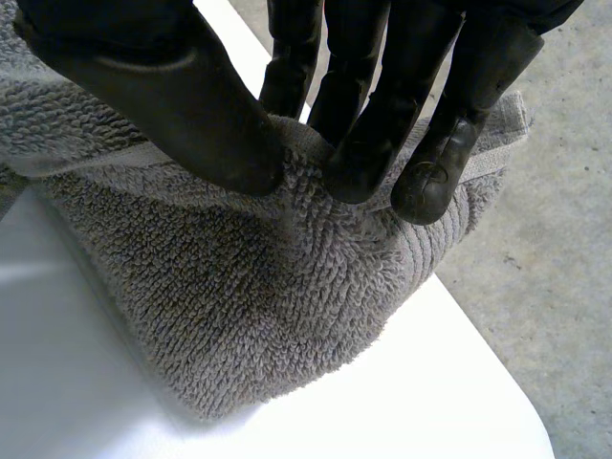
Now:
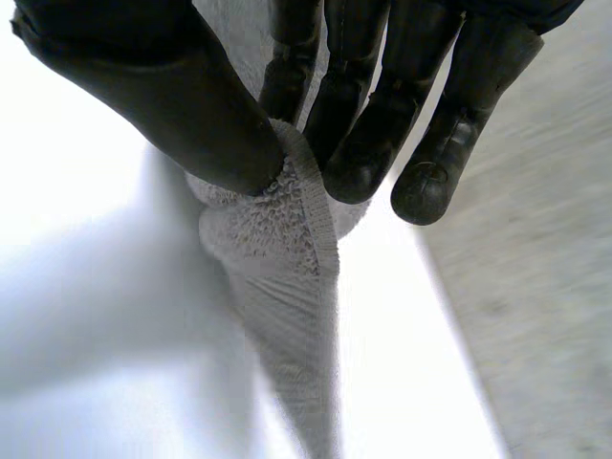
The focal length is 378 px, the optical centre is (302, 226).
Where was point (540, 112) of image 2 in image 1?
out of view
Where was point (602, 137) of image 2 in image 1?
out of view
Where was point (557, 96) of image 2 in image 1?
out of view
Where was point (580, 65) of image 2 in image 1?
out of view
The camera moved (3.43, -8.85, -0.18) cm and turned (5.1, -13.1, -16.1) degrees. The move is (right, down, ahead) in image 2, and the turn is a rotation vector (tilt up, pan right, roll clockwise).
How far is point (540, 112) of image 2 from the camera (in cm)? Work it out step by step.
In image 1: out of view, so can't triangulate
Depth by eye ≈ 55.4 cm
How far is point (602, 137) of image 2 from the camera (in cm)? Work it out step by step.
In image 1: out of view, so can't triangulate
Depth by eye ≈ 50.6 cm
